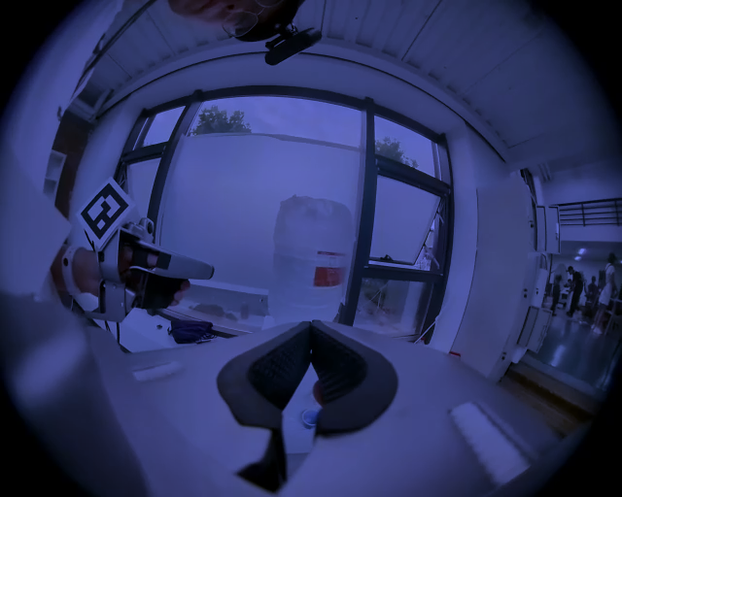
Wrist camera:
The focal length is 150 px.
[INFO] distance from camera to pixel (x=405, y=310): 52.2 in.
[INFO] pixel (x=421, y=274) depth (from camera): 41.3 in.
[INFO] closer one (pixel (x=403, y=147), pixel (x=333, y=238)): Pixel (x=333, y=238).
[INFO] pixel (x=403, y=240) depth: 49.0 in.
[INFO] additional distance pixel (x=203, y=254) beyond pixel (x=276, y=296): 21.0 in.
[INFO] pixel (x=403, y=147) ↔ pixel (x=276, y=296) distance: 64.9 in.
